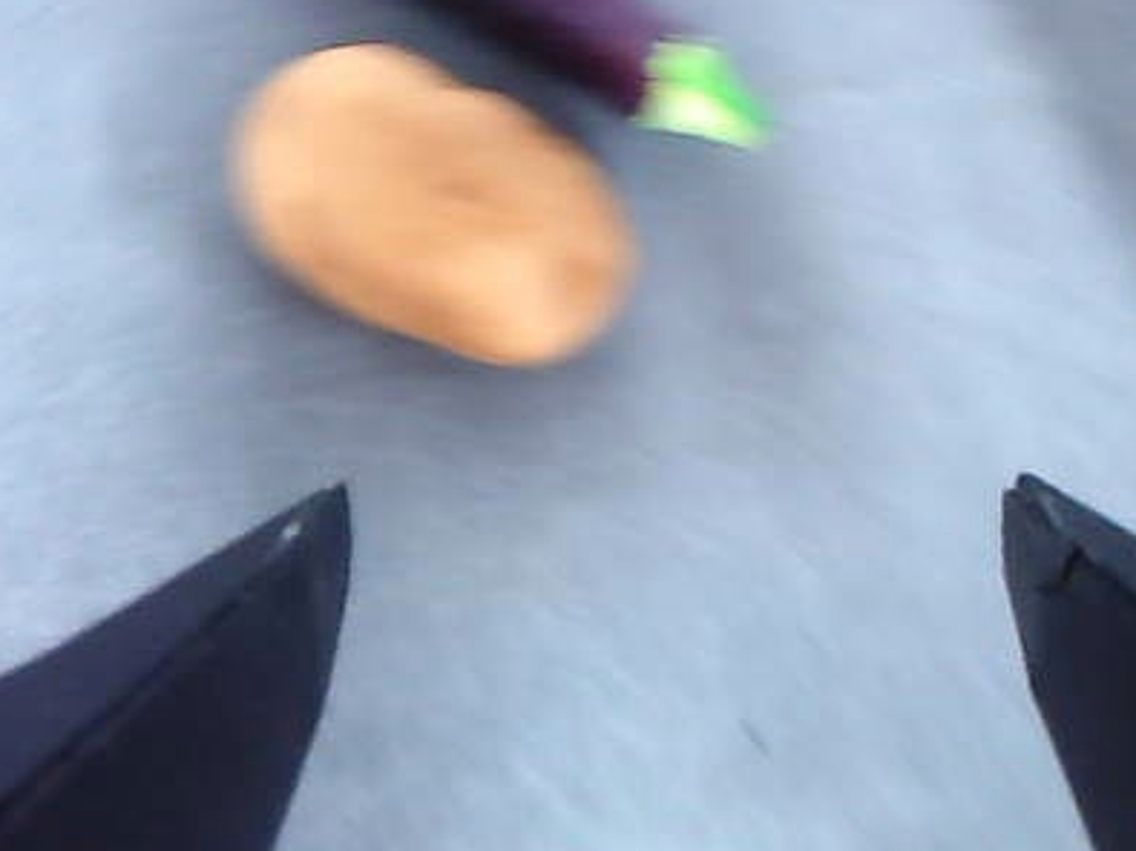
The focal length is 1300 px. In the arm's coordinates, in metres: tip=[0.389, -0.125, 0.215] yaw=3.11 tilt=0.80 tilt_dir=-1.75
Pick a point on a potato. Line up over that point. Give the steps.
Potato: pixel (429, 205)
Where the gripper would land: (566, 718)
Gap right in the image ≈ -0.037 m
Gap up in the image ≈ 0.106 m
Image right, in the arm's axes = (cos(yaw), sin(yaw)) = (cos(3.11), sin(3.11)) = (-1.000, 0.032)
Image up, in the arm's axes = (-sin(yaw), cos(yaw)) = (-0.032, -1.000)
Move = gap right × image right + gap up × image up = -0.037 × (-1.000, 0.032) + 0.106 × (-0.032, -1.000) = (0.034, -0.107) m
Target = tip + move = (0.389, -0.125) + (0.034, -0.107) = (0.423, -0.232) m
Distance to move = √(0.034² + (-0.107)²) = 0.112 m
Already lined up (within 0.02 m)? 0.112 ≥ 0.02, so no
